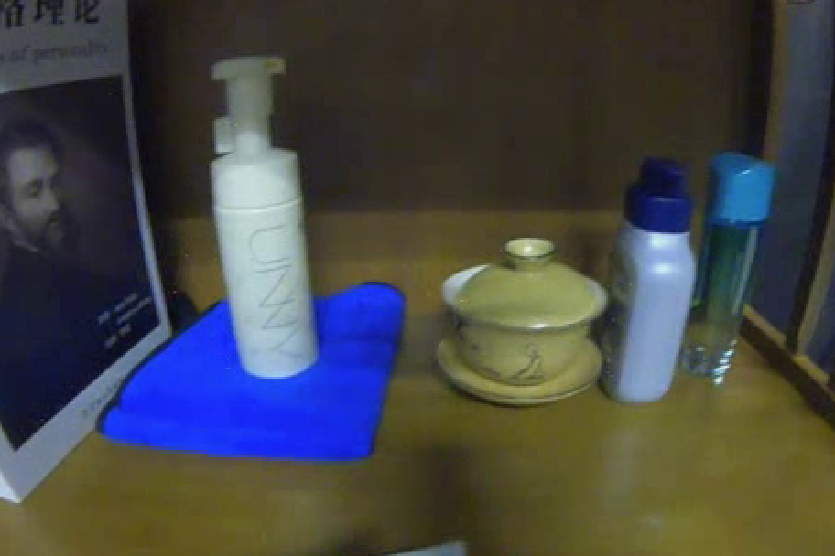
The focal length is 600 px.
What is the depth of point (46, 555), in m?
0.189
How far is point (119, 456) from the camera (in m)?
0.254
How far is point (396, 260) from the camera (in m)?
0.392
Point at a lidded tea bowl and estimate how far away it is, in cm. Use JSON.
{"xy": [520, 324], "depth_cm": 26.7}
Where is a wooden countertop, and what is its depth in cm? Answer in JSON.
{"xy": [705, 516], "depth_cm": 21.8}
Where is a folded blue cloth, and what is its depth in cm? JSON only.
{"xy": [266, 397], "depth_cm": 27.3}
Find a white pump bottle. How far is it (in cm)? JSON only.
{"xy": [262, 233], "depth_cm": 27.1}
